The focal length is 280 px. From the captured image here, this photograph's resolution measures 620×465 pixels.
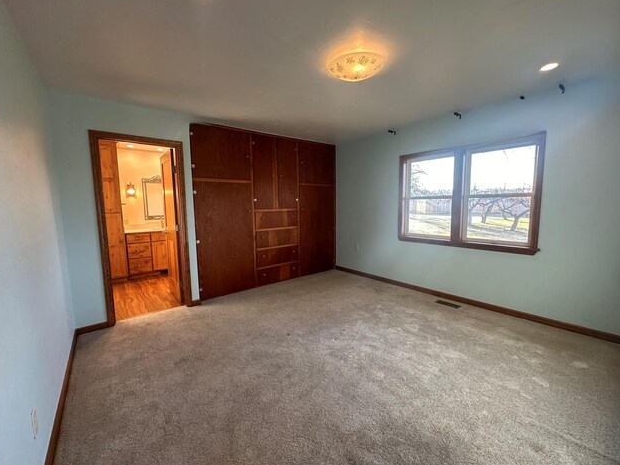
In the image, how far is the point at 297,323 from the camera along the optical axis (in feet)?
10.1

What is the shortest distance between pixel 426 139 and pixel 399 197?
0.89 m

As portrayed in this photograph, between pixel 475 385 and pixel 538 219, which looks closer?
pixel 475 385

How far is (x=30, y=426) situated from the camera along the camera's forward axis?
126 centimetres

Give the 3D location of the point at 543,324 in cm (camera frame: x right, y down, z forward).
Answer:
(250, 98, 297)

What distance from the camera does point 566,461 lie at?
1429mm

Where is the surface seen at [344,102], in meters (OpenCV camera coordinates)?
(0.38, -1.43, 3.01)

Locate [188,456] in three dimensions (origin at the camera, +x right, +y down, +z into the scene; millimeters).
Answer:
(-650, 1198, 1478)

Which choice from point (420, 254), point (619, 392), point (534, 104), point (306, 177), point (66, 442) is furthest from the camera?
point (306, 177)

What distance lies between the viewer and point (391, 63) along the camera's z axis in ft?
7.09

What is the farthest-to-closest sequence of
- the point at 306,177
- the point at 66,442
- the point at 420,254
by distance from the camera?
the point at 306,177
the point at 420,254
the point at 66,442

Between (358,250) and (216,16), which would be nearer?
(216,16)

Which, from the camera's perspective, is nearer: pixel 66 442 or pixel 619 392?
pixel 66 442

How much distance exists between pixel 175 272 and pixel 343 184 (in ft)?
10.5

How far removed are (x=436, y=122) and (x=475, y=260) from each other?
1877 mm

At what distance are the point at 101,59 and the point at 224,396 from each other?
264 centimetres

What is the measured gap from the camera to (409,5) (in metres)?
1.54

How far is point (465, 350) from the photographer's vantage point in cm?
248

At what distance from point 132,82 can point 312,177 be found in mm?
3033

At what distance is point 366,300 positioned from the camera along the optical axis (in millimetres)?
3751

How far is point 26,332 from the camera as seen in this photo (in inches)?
53.8

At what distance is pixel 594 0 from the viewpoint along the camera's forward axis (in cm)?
154

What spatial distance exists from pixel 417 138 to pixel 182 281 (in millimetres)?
3798
